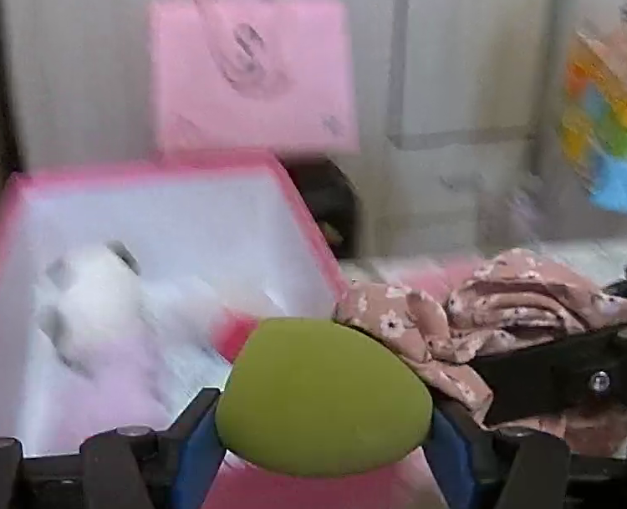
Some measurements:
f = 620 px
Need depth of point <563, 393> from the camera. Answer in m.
0.151 m
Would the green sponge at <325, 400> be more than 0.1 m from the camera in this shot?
Yes
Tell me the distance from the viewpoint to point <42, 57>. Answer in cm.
91.7 cm
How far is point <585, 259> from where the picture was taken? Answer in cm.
57.5 cm
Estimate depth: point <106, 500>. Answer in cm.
8.1 cm
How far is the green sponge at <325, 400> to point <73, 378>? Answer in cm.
31.8 cm
